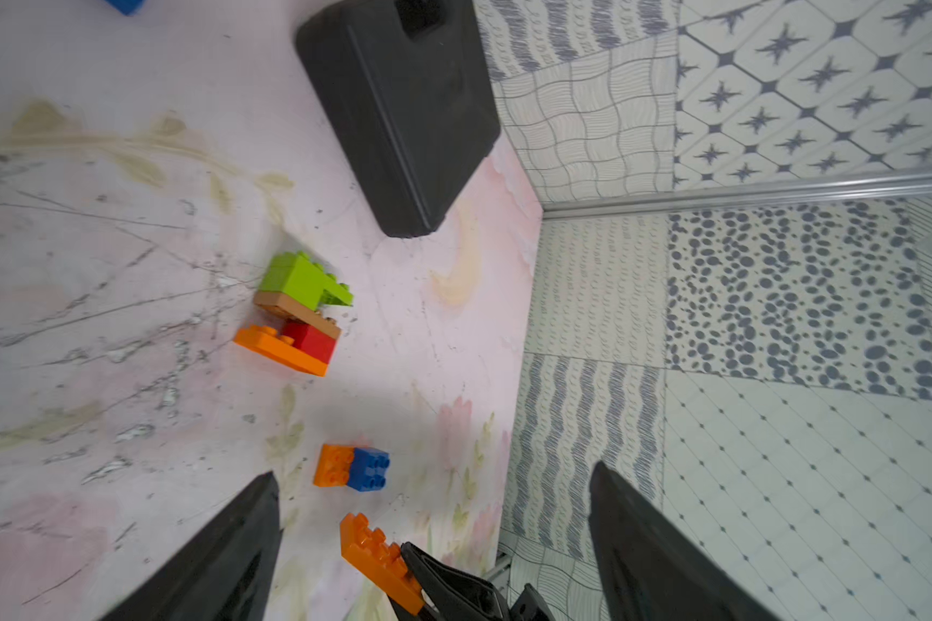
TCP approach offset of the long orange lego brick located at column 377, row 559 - 68 millimeters
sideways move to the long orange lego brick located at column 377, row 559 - 37 millimeters to the left
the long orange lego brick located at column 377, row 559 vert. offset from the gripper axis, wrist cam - 154 millimeters down
